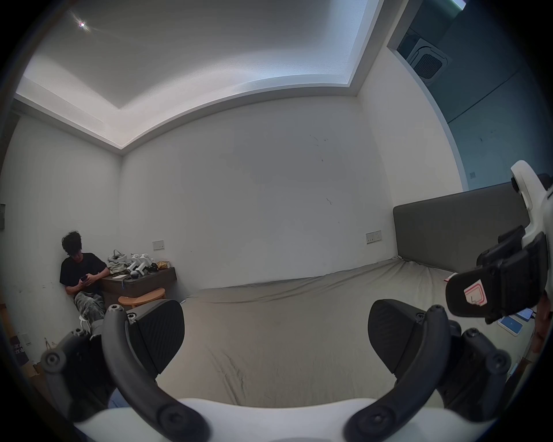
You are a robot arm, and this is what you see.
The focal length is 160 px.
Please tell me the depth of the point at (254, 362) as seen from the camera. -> That's 46.6 cm.
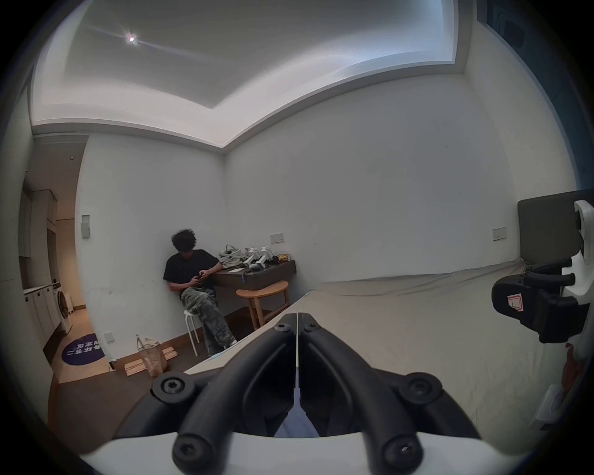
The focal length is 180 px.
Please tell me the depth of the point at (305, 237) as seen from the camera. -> That's 173.3 cm.
